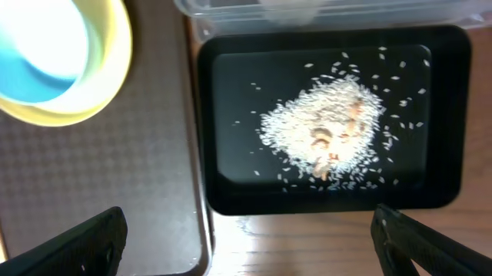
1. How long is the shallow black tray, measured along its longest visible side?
28.3 cm
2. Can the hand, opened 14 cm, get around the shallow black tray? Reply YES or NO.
NO
